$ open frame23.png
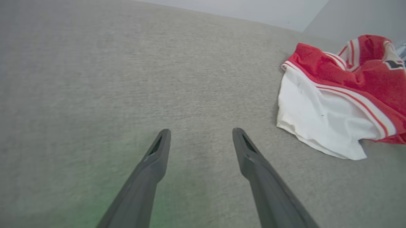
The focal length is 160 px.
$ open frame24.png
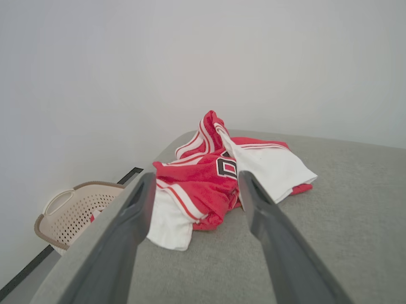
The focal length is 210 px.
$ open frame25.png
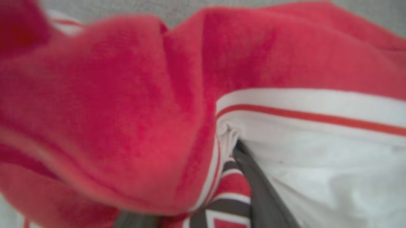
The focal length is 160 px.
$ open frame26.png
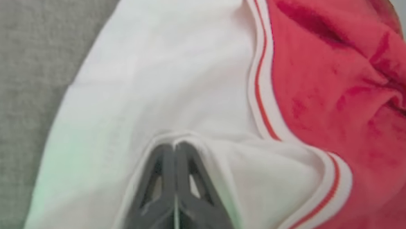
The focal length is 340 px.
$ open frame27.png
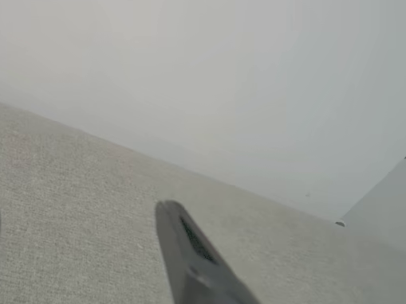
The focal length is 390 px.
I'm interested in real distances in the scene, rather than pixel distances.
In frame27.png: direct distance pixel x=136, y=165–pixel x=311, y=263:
8.2 in
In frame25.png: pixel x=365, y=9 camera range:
4.5 in
